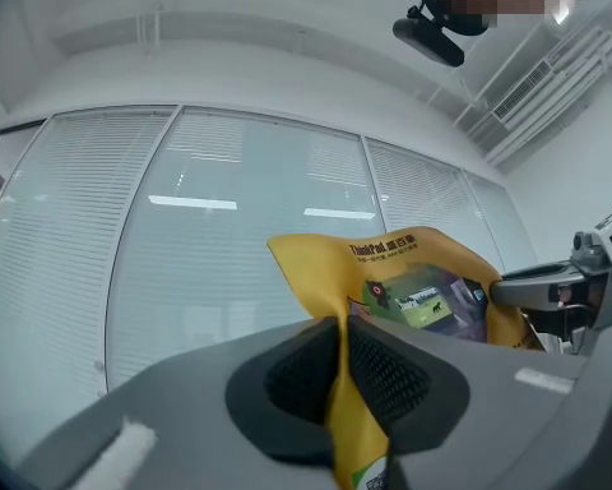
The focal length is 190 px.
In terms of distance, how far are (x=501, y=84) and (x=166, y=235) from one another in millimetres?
2996

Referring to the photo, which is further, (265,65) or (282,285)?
(265,65)

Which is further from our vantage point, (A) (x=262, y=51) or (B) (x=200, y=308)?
(A) (x=262, y=51)

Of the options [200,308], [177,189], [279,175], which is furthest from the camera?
[279,175]

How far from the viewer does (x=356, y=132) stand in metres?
1.004

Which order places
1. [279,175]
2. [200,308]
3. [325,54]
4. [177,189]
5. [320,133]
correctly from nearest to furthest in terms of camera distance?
[200,308] → [177,189] → [279,175] → [320,133] → [325,54]

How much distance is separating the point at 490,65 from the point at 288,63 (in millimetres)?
2000

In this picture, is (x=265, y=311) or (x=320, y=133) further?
(x=320, y=133)

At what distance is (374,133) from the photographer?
3.459 feet

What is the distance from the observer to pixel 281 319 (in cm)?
59.9

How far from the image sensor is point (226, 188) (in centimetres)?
70.9

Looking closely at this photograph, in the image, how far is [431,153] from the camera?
45.64 inches

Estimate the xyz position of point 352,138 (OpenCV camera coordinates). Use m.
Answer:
(0.257, -0.625, 0.997)

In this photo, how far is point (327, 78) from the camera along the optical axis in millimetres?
1153

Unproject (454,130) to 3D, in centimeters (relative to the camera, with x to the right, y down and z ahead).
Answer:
(161.1, -125.8, 149.9)

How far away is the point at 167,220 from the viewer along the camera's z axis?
61.4cm

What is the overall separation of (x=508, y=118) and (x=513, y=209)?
1.030 m

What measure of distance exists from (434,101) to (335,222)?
6.561 ft

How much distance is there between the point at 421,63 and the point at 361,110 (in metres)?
0.968

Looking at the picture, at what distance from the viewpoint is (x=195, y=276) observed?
58.3 centimetres

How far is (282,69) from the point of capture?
104.9cm

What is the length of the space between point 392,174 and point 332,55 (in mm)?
1277

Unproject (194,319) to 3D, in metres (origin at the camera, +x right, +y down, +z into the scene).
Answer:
(-0.333, 0.222, 0.540)
